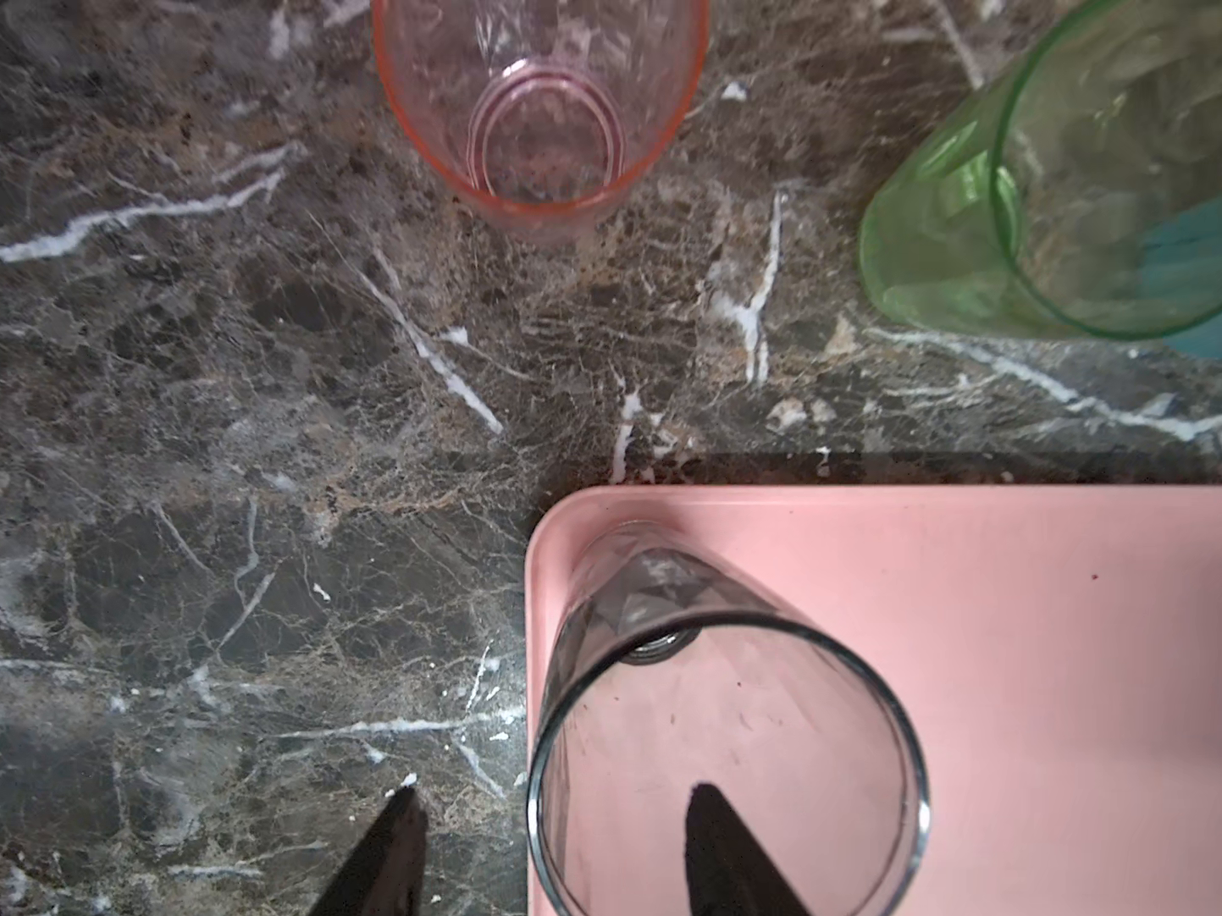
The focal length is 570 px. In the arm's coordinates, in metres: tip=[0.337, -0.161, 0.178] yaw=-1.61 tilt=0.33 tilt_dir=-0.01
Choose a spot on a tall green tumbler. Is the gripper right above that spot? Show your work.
Tall green tumbler: at (992, 273)
Going straight down, the gripper lands at: (545, 741)
Gap right in the picture ≈ 0.122 m
Gap up in the picture ≈ 0.097 m
Picture right, in the arm's axes = (cos(yaw), sin(yaw)) = (cos(-1.61), sin(-1.61)) = (-0.039, -0.999)
Picture up, in the arm's axes = (-sin(yaw), cos(yaw)) = (0.999, -0.039)
Move = gap right · picture right + gap up · picture up = 0.122 · (-0.039, -0.999) + 0.097 · (0.999, -0.039) = (0.092, -0.126) m
Goal = tip + move = (0.337, -0.161) + (0.092, -0.126) = (0.429, -0.287) m
Length of the move = √(0.092² + (-0.126)²) = 0.156 m
Lined up (within 0.02 m)? 0.156 ≥ 0.02, so no
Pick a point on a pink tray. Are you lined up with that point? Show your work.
Pink tray: at (1122, 647)
Going straight down, the gripper lands at: (545, 741)
Gap right in the picture ≈ 0.258 m
Gap up in the picture ≈ -0.037 m (measured parallel to the ground, though from here the point appears above the landing spot)
Picture right, in the arm's axes = (cos(yaw), sin(yaw)) = (cos(-1.61), sin(-1.61)) = (-0.039, -0.999)
Picture up, in the arm's axes = (-sin(yaw), cos(yaw)) = (0.999, -0.039)
Move = gap right · picture right + gap up · picture up = 0.258 · (-0.039, -0.999) + (-0.037) · (0.999, -0.039) = (-0.047, -0.256) m
Goal = tip + move = (0.337, -0.161) + (-0.047, -0.256) = (0.290, -0.417) m
Length of the move = √((-0.047)² + (-0.256)²) = 0.260 m
Lined up (within 0.02 m)? 0.260 ≥ 0.02, so no
